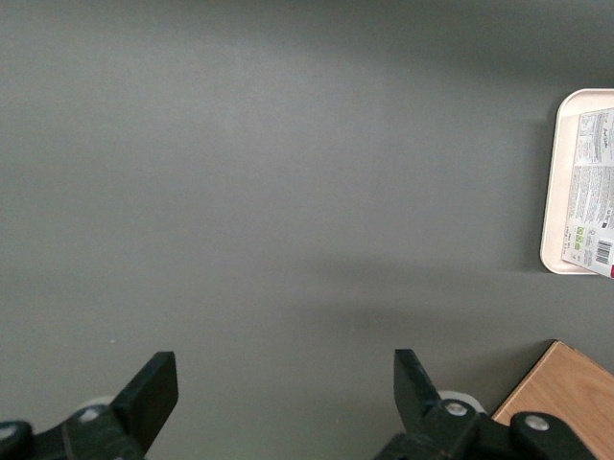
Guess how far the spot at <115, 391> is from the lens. Roughly 616 millimeters.
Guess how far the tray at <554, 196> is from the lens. Roughly 544 millimeters.
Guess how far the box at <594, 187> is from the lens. Roughly 511 millimeters.
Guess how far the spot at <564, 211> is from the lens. Roughly 548 millimeters.
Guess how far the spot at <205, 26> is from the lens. Roughly 510 millimeters.
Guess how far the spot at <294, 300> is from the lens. Roughly 581 millimeters.
